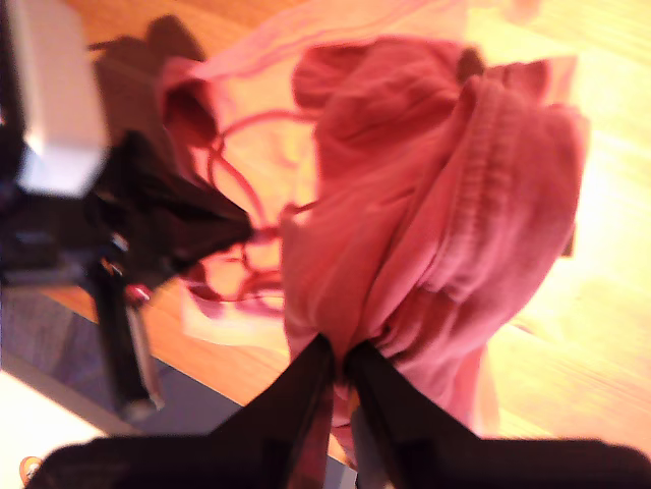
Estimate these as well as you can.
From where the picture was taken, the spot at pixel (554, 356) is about 25.7 centimeters away.
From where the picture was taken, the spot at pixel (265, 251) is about 28.9 centimeters away.
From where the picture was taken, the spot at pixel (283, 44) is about 26.5 centimeters away.
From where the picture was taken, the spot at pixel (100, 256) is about 19.6 centimeters away.
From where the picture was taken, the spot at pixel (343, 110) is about 24.7 centimeters away.
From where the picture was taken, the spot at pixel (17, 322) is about 36.6 centimeters away.
